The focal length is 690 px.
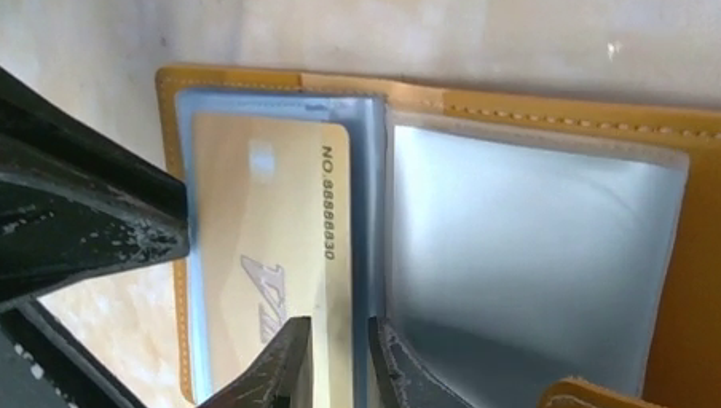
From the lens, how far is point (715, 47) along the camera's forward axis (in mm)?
103

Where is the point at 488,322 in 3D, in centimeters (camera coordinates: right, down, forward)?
(2.4, 2.3, 13.1)

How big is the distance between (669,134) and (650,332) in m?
0.032

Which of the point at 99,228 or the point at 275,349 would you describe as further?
the point at 99,228

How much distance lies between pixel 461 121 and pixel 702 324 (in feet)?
0.177

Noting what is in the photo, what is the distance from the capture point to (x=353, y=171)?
0.475 feet

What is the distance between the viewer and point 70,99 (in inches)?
9.35

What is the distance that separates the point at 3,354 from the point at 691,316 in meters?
0.327

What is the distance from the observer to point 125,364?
254mm

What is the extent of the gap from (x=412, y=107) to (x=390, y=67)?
0.038ft

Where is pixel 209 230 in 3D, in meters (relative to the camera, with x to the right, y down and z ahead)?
(-0.039, 0.007, 0.180)

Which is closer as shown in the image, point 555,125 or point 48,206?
point 555,125

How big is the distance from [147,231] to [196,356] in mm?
47

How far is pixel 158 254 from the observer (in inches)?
7.02

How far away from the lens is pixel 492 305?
0.425 ft

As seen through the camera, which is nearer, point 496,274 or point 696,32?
point 696,32

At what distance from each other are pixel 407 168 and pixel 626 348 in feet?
0.172

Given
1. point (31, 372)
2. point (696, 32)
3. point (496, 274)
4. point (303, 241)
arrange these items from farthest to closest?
point (31, 372) → point (303, 241) → point (496, 274) → point (696, 32)

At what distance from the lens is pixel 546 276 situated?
0.121 meters

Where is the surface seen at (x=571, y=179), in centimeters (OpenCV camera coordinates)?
(3.5, -0.4, 11.5)

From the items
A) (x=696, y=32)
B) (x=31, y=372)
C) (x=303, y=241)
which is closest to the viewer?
(x=696, y=32)

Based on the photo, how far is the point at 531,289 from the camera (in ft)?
0.404

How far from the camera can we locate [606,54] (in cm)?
11.4
